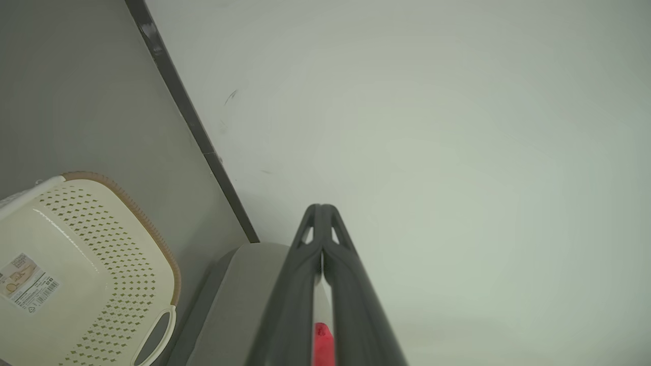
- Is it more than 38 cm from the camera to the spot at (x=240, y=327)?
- Yes
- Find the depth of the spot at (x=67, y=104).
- Roughly 44.3 cm
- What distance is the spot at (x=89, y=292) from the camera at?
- Roughly 45.0 cm
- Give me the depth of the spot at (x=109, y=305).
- Roughly 44.4 cm
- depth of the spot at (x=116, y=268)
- Roughly 43.1 cm
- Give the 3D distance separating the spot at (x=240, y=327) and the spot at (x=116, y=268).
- Roughly 30.1 cm
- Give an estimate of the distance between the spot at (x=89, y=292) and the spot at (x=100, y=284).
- Roughly 3.1 cm
